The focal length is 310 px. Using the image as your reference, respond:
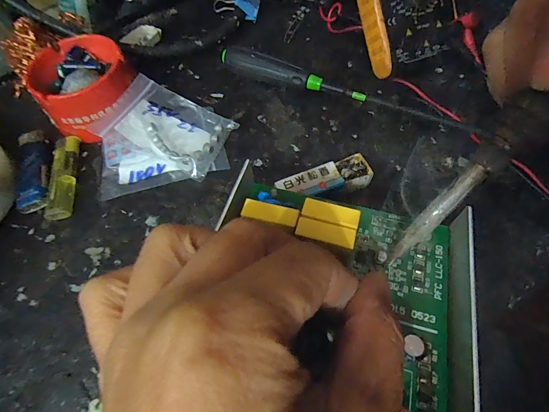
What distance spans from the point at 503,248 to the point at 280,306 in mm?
209

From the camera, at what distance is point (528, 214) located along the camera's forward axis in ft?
0.70

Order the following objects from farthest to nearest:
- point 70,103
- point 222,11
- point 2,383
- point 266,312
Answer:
1. point 222,11
2. point 70,103
3. point 2,383
4. point 266,312

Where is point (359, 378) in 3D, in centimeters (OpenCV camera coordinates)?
(2.1, 4.4, 7.9)

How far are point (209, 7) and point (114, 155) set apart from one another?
0.22m

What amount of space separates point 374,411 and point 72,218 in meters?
0.25

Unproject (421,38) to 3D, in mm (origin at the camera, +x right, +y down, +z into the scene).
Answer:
(123, -140, 260)

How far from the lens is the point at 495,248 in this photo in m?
0.21

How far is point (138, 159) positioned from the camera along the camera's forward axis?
257 millimetres

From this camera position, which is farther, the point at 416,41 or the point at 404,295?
the point at 416,41

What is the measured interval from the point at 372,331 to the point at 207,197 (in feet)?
0.57

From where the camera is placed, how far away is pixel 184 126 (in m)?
0.26

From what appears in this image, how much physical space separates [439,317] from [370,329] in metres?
0.06

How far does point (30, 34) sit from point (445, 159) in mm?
355

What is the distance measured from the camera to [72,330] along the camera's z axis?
0.653 feet

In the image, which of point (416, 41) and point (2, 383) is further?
point (416, 41)

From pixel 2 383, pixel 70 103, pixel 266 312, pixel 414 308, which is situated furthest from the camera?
pixel 70 103

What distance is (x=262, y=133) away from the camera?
0.27 metres

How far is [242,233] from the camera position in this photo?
100 mm

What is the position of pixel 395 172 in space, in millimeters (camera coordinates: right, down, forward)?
(94, -26, 242)

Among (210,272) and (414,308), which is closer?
(210,272)

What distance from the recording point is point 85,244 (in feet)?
0.75

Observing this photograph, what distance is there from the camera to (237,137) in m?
0.27
